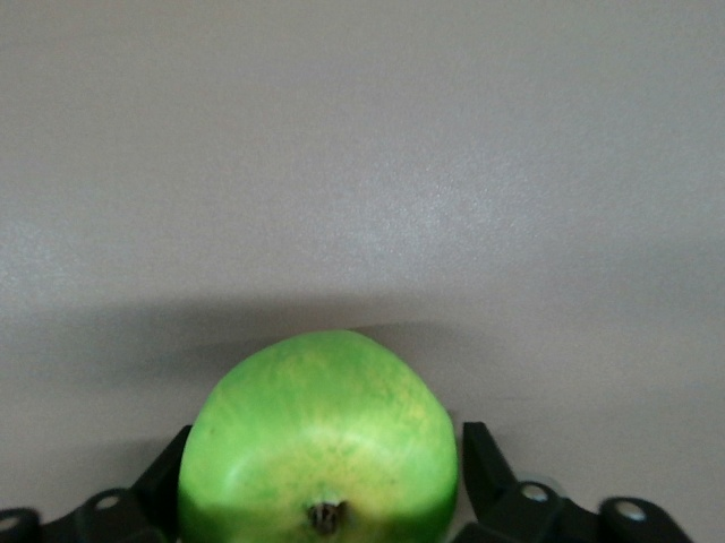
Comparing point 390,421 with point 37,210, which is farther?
point 37,210

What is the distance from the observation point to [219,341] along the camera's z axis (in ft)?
0.526

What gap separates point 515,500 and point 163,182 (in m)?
0.151

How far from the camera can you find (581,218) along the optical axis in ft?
0.533

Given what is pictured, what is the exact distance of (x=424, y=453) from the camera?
11.0cm

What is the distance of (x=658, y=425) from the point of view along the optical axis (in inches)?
6.45

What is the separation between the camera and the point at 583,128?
0.162 m

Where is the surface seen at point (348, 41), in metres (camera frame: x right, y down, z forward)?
(-0.006, -0.085, 0.160)

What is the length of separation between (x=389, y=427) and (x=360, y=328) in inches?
2.24

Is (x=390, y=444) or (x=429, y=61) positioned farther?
(x=429, y=61)

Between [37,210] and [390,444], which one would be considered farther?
[37,210]

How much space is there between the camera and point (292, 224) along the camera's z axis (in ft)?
0.526

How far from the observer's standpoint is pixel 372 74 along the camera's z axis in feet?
0.526

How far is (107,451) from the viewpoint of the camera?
160 millimetres

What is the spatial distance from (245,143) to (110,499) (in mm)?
117

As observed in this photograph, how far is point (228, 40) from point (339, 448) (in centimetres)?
14.5

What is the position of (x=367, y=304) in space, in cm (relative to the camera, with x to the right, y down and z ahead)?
(0.1, 1.2, 16.1)

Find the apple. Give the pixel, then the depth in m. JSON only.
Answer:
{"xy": [323, 440], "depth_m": 0.104}
